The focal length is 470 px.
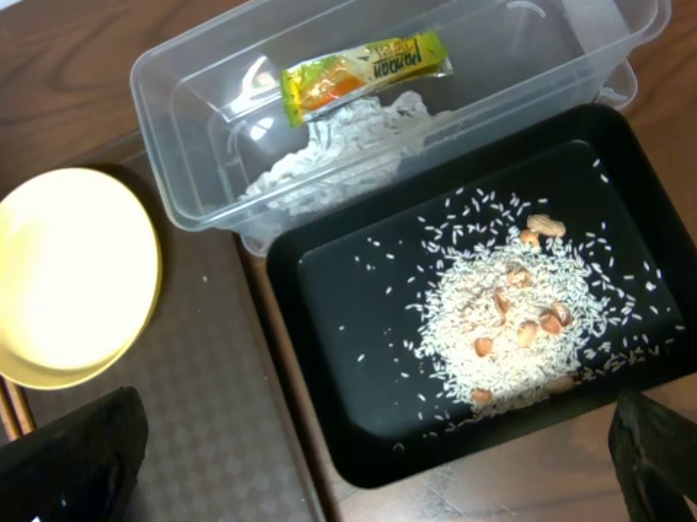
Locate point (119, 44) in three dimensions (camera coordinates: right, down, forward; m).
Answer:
(-0.217, -0.207, 0.455)

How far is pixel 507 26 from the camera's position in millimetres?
373

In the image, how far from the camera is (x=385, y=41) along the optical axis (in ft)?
1.196

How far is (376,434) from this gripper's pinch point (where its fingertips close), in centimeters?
27.0

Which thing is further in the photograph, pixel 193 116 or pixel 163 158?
pixel 193 116

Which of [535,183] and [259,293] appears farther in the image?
[259,293]

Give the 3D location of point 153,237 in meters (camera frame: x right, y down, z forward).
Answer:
(-0.161, -0.020, 0.398)

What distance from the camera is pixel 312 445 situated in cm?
35.8

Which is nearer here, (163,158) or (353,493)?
(163,158)

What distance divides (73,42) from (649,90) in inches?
20.40

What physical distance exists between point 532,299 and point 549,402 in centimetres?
7.3

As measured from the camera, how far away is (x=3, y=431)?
412mm

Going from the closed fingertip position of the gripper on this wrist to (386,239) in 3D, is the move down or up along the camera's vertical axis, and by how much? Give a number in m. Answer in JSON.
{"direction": "up", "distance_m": 0.051}

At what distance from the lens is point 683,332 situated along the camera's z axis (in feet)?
1.021

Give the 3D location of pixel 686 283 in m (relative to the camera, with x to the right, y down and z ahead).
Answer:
(0.227, 0.015, 0.303)

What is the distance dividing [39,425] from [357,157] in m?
0.352

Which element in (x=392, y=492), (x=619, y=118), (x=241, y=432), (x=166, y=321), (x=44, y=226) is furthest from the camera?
(x=44, y=226)

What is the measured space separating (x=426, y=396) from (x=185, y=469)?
0.198 metres

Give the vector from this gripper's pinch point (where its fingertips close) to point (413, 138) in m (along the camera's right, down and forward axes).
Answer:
(0.036, -0.110, 0.194)

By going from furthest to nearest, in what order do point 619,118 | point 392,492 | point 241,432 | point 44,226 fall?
point 44,226 > point 241,432 > point 392,492 > point 619,118

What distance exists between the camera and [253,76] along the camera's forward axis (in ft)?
1.195

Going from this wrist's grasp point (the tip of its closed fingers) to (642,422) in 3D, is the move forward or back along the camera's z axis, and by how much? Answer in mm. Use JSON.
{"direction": "back", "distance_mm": 17}

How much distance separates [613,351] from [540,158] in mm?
150

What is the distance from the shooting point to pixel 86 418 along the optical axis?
85mm

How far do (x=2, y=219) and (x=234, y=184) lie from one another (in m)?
0.222

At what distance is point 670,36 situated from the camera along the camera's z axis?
0.345 metres

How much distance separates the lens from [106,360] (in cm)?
39.8
